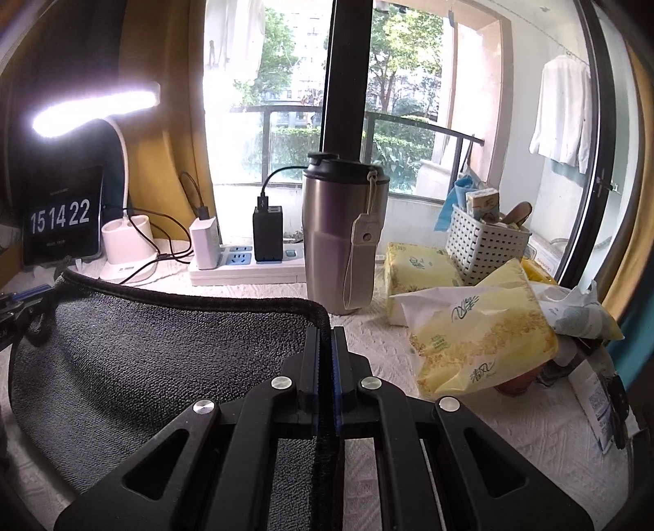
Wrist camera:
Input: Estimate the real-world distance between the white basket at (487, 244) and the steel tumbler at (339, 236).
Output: 19.0 cm
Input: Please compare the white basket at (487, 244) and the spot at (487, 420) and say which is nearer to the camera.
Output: The spot at (487, 420)
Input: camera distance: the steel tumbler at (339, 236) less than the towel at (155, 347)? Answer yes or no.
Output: No
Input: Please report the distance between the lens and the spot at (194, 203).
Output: 34.2 cm
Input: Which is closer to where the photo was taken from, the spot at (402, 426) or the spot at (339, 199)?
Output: The spot at (402, 426)
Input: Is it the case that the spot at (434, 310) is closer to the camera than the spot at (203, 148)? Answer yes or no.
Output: Yes
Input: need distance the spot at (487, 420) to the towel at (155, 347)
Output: 26.1 cm
